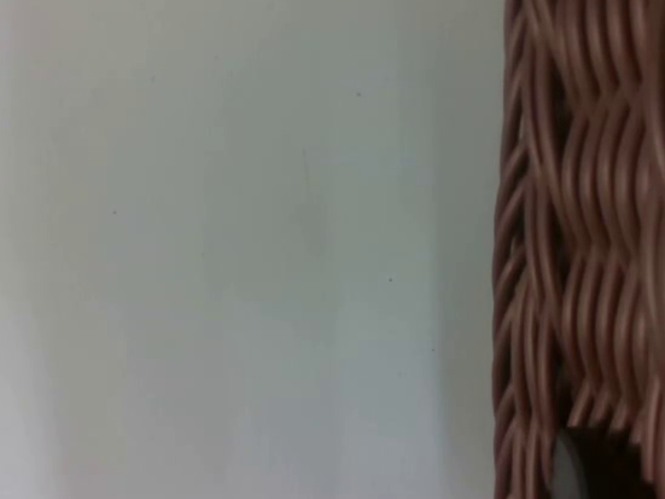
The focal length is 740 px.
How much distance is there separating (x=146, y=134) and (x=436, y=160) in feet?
0.344

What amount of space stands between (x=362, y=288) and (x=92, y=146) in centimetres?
10.1

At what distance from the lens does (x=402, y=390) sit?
274mm

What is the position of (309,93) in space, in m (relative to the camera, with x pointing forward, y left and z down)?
(0.252, 0.008, -0.052)

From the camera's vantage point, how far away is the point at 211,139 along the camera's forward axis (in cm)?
23.9

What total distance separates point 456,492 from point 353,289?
0.307 feet

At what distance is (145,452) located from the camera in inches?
9.25

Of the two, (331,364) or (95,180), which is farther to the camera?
(331,364)

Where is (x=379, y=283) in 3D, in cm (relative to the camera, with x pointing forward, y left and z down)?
(26.7, -1.7, 1.2)

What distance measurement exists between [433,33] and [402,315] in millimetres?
103

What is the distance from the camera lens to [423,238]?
27.3 centimetres

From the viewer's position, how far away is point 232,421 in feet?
0.809

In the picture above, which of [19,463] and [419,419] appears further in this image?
[419,419]

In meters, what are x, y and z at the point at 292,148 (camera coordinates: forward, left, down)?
(0.250, 0.013, -0.034)

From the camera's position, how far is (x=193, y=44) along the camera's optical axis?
0.235 meters

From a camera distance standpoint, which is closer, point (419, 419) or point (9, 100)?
point (9, 100)

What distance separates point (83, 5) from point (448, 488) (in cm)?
21.1

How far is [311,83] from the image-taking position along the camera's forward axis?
252 millimetres

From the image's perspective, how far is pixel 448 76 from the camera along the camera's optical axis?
274 mm

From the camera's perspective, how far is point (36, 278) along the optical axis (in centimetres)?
21.9

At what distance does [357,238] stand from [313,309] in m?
0.030
